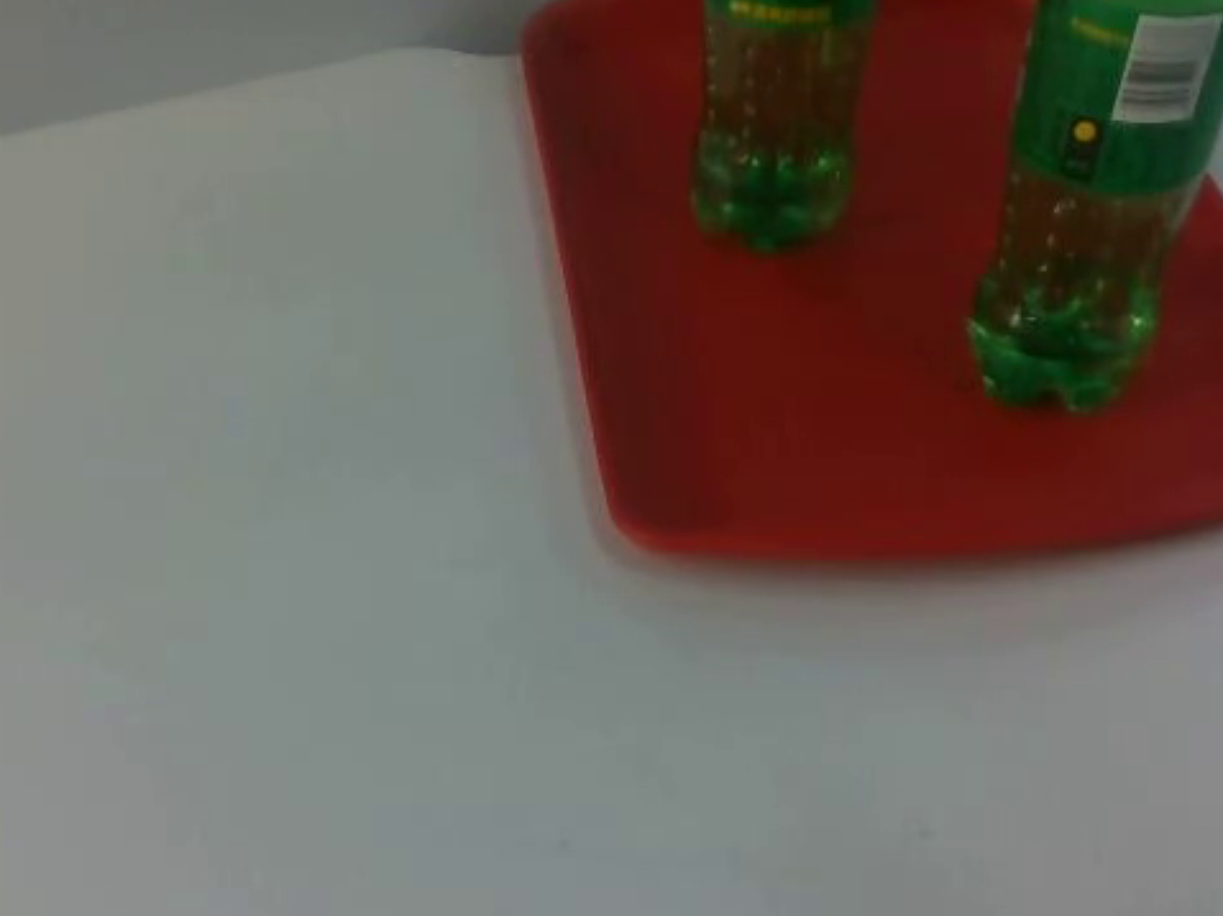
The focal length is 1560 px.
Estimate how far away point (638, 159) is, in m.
0.670
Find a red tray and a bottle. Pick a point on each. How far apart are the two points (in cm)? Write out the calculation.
Red tray: at (791, 408), depth ≈ 56.6 cm
Bottle: at (1132, 65), depth ≈ 45.4 cm
Difference across the image ≈ 11.0 cm
Depth difference = 56.6 - 45.4 = 11.2 cm
Straight-line distance = √(difference across the image² + depth difference²) = √(11.0² + 11.2²) = 15.7 cm
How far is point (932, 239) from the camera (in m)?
0.623
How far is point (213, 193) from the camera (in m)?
0.680
